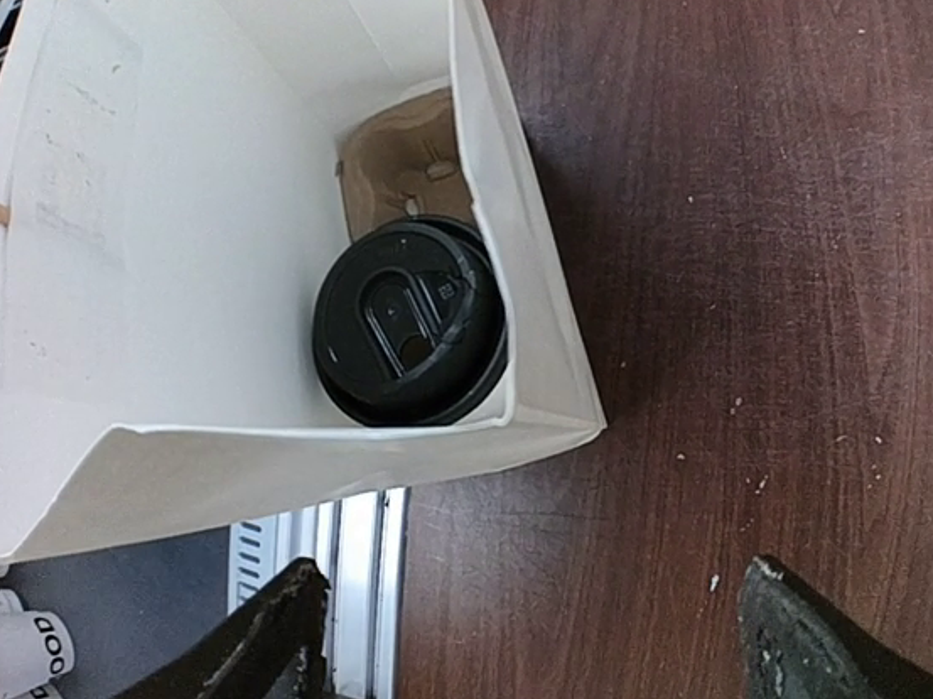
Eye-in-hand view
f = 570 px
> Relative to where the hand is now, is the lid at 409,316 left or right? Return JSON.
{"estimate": "left"}
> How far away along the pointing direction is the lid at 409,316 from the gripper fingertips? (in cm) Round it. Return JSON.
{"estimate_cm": 13}
